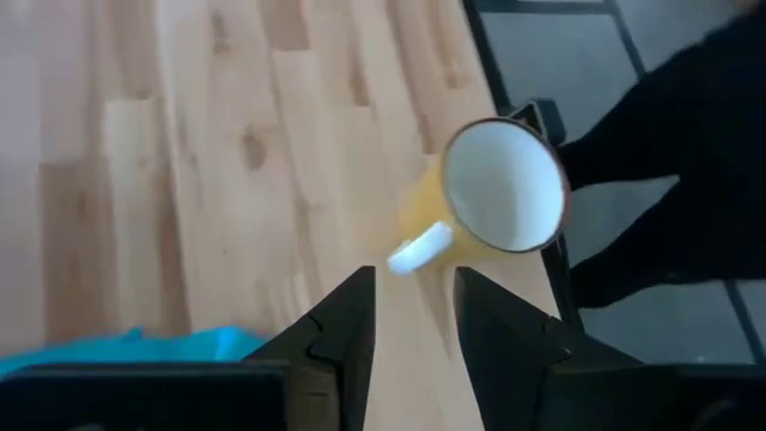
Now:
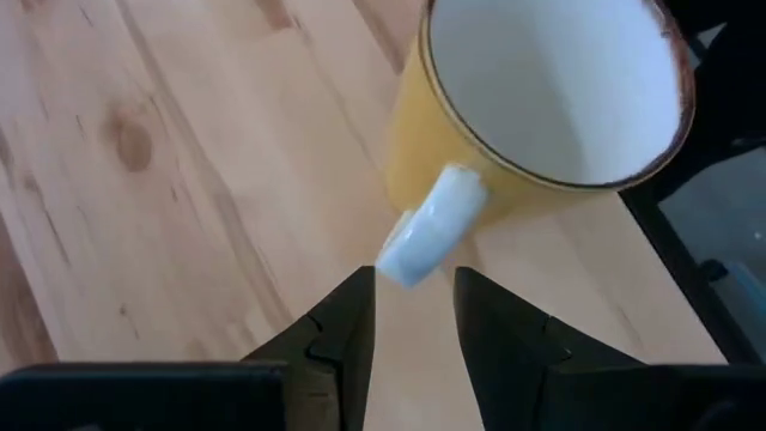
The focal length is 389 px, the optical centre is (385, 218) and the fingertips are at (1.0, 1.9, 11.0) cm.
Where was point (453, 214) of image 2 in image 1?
[432, 249]
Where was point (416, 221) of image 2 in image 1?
[412, 247]
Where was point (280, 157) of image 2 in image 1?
[340, 185]
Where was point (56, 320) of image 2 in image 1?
[189, 245]
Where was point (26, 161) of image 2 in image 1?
[194, 146]
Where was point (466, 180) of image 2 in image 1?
[444, 232]
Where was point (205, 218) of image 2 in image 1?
[286, 210]
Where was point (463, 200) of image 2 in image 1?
[439, 243]
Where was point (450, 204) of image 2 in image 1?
[432, 243]
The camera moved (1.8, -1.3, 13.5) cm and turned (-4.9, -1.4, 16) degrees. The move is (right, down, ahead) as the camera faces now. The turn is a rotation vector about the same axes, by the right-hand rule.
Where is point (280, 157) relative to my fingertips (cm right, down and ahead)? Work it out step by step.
In image 1: (340, 185)
Lens distortion: small
Without the rotation = (340, 185) rotated by (4.9, 1.4, -16) degrees = (337, 164)
Disparity in x = 337 - 280 = 57 px
Pixels from centre = 337 - 385 = -48 px
Depth = (focal length * move right - pixels from centre * move ahead) / disparity = (389 * 1.8 - (-48) * 13.5) / 57 = (700.2 - (-648)) / 57 = 1348.2 / 57 = 23.7 cm
Right of the camera = (x - centre x) * depth / focal length = (280 - 385) * 23.7 / 389 = -6.4 cm
Down from the camera = (y - centre y) * depth / focal length = (157 - 218) * 23.7 / 389 = -3.7 cm
From the fingertips = (right, down, depth) - fingertips = (-6.4, -3.7, 23.7) - (1.0, 1.9, 11.0) = (-7.4, -5.6, 12.7) cm
Between the fingers? no
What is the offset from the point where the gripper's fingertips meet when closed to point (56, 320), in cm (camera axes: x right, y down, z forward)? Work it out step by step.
In image 1: (189, 245)
Lens distortion: small
Without the rotation = (189, 245) rotated by (4.9, 1.4, -16) degrees = (212, 263)
Disparity in x = 212 - 56 = 156 px
Pixels from centre = 212 - 385 = -173 px
Depth = (focal length * move right - pixels from centre * move ahead) / disparity = (389 * 1.8 - (-173) * 13.5) / 156 = (700.2 - (-2335.5)) / 156 = 3035.7 / 156 = 19.5 cm
Right of the camera ~ -16.7 cm
Down from the camera ~ 5.2 cm
From the fingertips = (right, down, depth) - fingertips = (-16.7, 5.2, 19.5) - (1.0, 1.9, 11.0) = (-17.7, 3.3, 8.5) cm
Between the fingers? no
